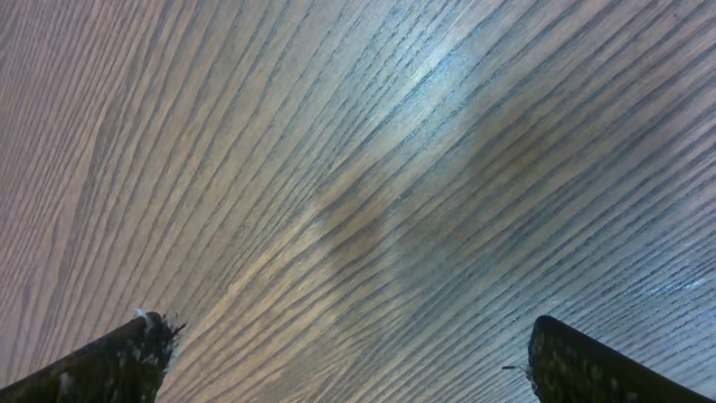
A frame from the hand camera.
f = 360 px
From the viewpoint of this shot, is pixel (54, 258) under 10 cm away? no
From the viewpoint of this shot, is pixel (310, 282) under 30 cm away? yes
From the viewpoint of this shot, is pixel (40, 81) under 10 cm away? no
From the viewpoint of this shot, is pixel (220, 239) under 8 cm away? no
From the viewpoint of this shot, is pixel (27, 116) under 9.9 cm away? no
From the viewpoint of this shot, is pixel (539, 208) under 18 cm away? yes
